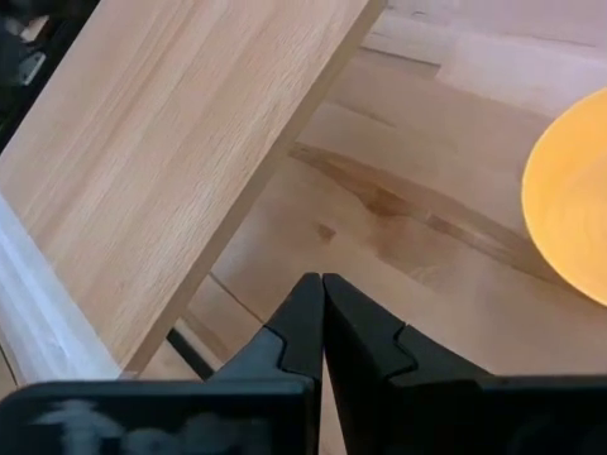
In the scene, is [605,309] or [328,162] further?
[328,162]

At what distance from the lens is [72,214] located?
0.21 metres

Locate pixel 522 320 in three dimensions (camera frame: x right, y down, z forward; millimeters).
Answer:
(123, 52, 233)

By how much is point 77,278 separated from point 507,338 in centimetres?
22.9

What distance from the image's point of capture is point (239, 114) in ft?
0.58

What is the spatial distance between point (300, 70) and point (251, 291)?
196mm

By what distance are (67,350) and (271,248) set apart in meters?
0.17

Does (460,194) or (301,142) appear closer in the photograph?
(460,194)

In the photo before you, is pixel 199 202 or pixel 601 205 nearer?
pixel 199 202

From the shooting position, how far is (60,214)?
21.4 centimetres

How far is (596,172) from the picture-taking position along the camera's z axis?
0.758ft

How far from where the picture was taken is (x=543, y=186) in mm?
219

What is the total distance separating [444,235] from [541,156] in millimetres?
76

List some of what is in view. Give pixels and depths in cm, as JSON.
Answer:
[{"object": "wooden board", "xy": [167, 139], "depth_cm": 19.2}]

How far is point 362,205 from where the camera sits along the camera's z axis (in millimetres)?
301

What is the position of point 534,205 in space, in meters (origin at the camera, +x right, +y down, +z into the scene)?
(0.116, -0.011, 0.211)

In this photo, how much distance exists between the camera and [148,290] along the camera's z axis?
17.0cm

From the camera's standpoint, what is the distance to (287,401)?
34 millimetres
